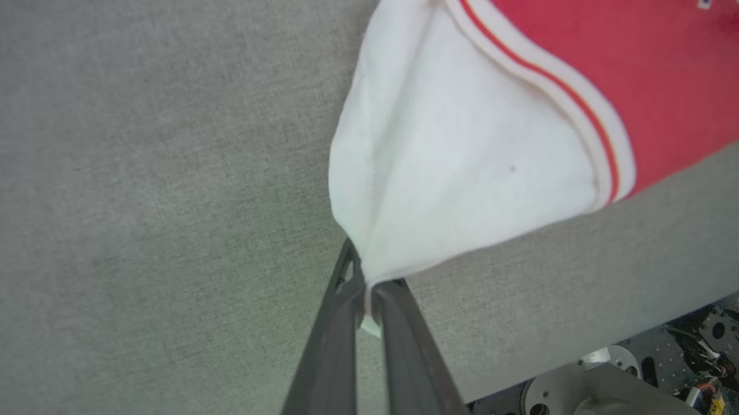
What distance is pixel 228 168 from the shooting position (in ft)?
0.401

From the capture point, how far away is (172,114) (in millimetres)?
121

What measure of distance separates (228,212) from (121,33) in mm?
95

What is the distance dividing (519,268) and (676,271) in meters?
0.092

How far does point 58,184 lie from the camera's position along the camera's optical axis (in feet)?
0.397

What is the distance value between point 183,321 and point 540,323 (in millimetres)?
170

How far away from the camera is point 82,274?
12.3 centimetres

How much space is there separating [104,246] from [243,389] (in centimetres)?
9.1

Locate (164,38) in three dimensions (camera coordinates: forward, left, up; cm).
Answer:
(12.1, 8.9, 7.1)

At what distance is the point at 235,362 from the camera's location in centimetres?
13.0

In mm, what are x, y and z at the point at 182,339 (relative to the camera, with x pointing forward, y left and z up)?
(127, 84, -64)

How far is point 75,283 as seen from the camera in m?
0.123

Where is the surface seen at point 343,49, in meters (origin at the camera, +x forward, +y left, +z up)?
(0.122, 0.010, 0.065)

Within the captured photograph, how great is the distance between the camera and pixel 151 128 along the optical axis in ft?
0.397

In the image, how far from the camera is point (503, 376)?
0.465ft

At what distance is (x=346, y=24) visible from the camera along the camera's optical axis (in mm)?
122

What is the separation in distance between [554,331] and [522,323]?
19mm

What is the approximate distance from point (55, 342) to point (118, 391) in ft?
0.121
